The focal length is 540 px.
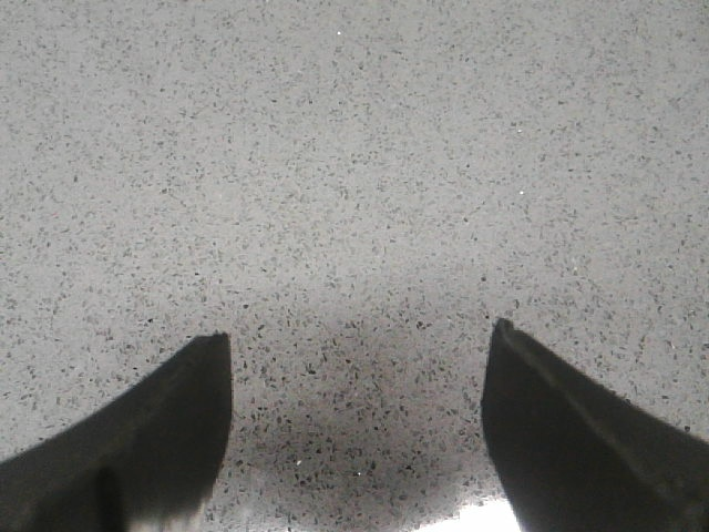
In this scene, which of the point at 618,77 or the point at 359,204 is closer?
the point at 359,204

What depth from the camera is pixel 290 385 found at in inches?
10.09

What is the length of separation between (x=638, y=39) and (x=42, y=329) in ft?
1.21

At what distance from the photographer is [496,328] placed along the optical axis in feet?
0.36

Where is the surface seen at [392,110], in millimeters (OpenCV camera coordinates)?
(21, -75, 311)

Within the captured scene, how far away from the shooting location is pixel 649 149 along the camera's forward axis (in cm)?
30.3

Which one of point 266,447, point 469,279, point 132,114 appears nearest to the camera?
point 266,447

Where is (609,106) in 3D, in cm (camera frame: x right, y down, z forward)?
(14.5, -7.7, 31.3)

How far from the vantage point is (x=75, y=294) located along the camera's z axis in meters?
0.27

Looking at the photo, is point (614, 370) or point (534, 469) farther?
point (614, 370)

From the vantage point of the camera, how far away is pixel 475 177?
0.971 feet

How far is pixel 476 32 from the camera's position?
1.086 ft

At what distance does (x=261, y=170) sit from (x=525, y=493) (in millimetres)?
233

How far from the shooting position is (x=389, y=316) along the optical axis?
268 millimetres

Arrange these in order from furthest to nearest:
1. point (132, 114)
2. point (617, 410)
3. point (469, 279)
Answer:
point (132, 114)
point (469, 279)
point (617, 410)

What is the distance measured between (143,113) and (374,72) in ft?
0.44

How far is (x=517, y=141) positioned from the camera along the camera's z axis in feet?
1.00

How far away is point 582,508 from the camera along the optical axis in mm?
79

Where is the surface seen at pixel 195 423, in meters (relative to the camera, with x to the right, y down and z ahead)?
(-0.028, 0.032, 0.094)

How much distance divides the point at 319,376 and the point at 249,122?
14.7 cm

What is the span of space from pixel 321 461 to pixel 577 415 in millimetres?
187

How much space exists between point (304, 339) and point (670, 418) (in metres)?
0.17

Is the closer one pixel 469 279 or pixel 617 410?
pixel 617 410
